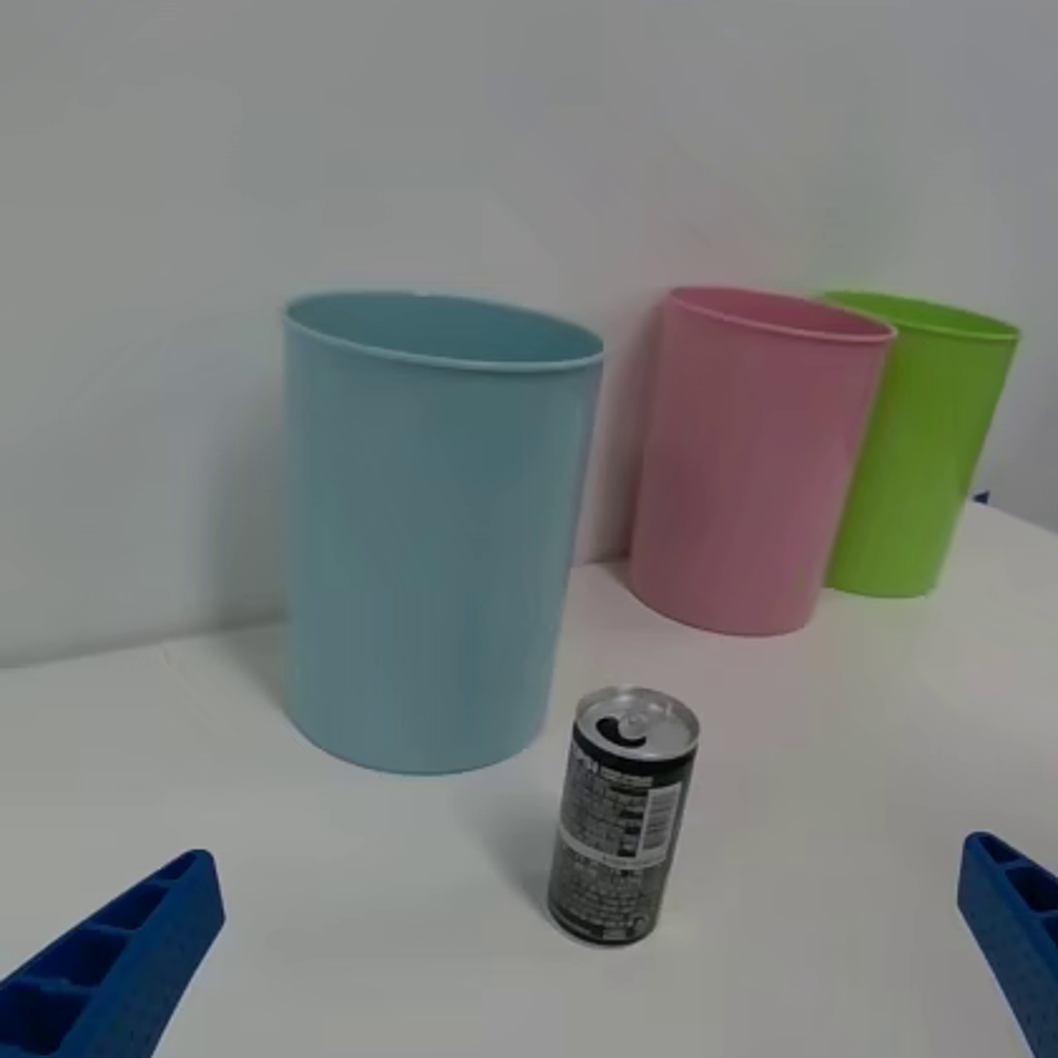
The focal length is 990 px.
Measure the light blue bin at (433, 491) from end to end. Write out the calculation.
Real size ≈ 26.6 cm
Opposite edges: (444, 297), (444, 770)
Size in the image = 770 - 297 = 473 px
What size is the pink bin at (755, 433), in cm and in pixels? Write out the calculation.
Real size ≈ 26.6 cm
Opposite edges: (691, 624), (785, 298)
Size in the image = sqrt((785 - 691)^2 + (624 - 298)^2) = 339 px
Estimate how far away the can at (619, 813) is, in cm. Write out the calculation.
Real size ≈ 11.1 cm
Opposite edges: (594, 940), (644, 689)
Size in the image = sqrt((644 - 594)^2 + (940 - 689)^2) = 256 px
Depth = focal length * real size / size in the image = 990 * 11.1 / 256 = 42.9 cm
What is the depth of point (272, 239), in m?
0.56
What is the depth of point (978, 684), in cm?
70.1
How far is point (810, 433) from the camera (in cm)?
66.1
